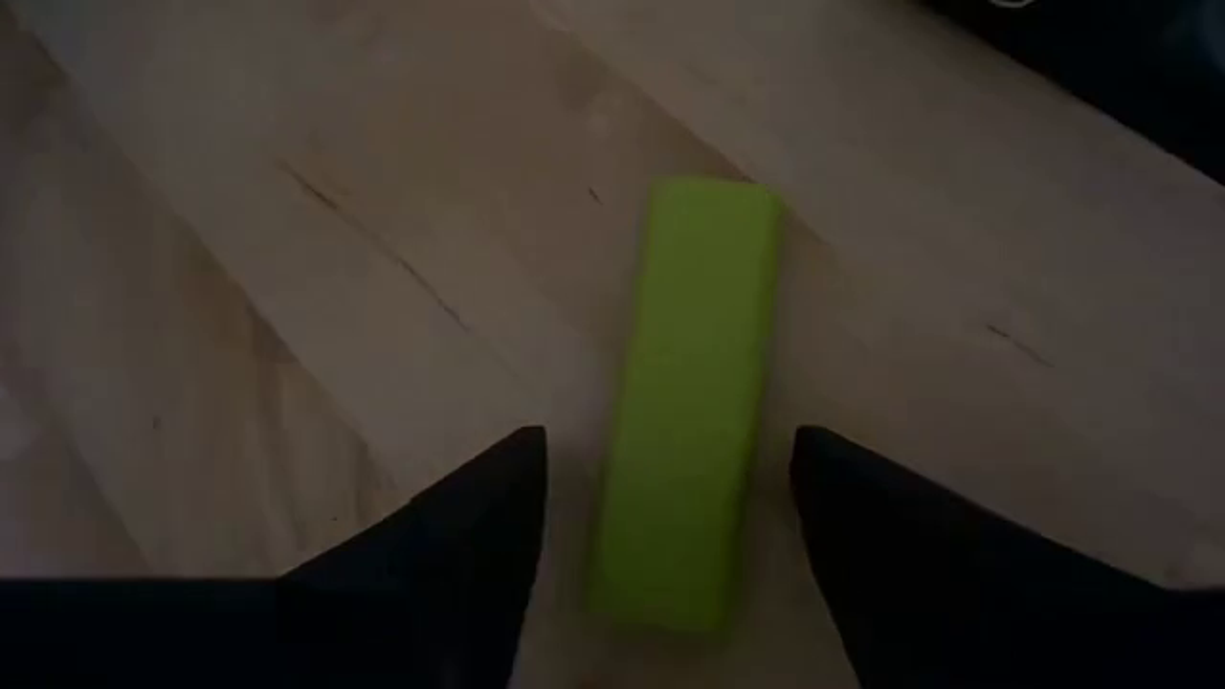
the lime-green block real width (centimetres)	2
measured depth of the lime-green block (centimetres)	10
